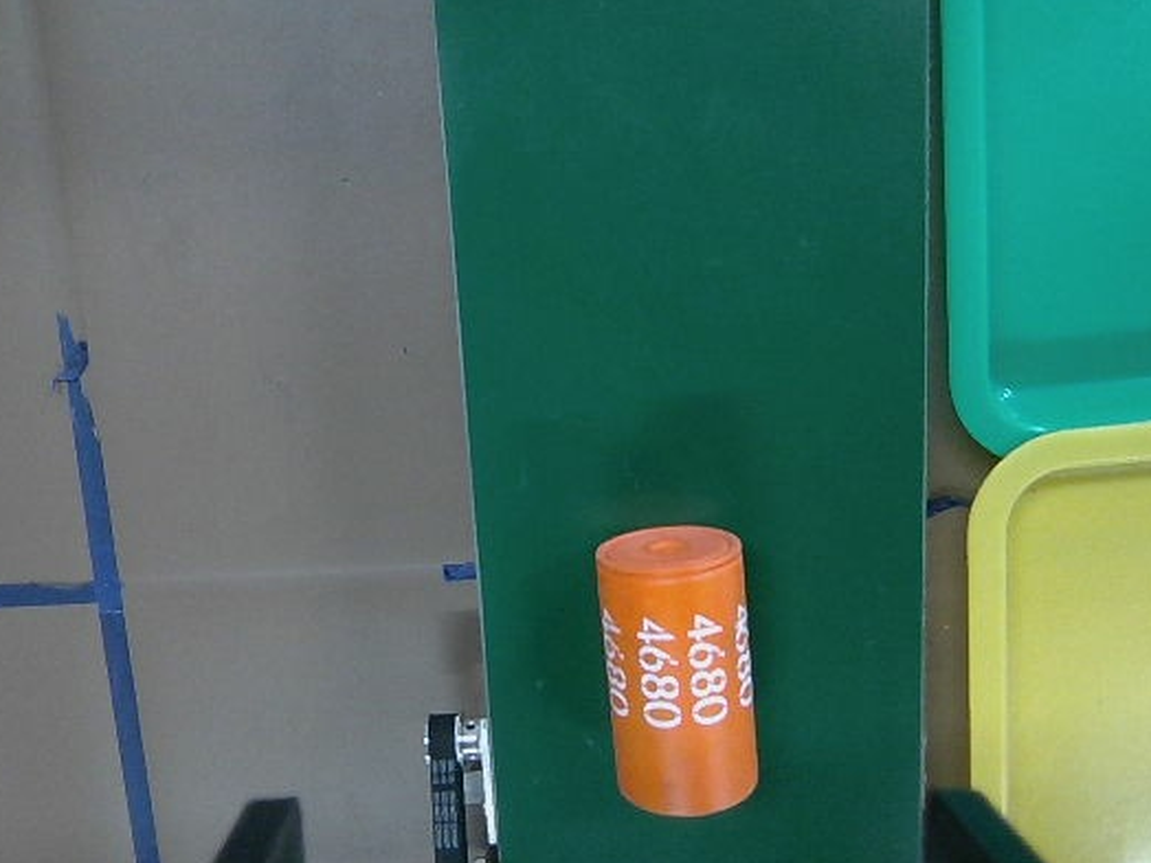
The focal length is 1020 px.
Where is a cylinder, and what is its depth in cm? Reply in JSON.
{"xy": [668, 580], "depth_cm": 29.7}
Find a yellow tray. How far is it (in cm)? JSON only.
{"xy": [1103, 525], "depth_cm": 40.2}
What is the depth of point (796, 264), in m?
0.316
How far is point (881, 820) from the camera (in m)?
0.352
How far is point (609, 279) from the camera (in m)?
0.318
